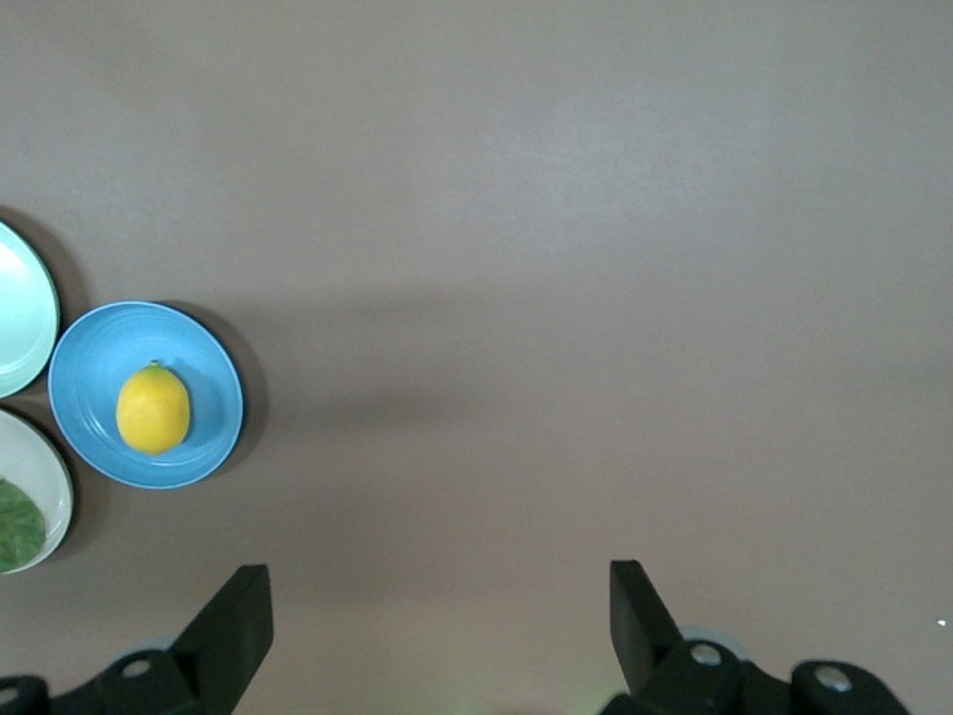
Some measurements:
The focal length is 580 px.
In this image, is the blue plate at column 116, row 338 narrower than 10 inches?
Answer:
Yep.
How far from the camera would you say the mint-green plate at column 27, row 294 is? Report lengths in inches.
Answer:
Approximately 22.5 inches.
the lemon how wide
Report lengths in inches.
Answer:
2.9 inches, roughly.
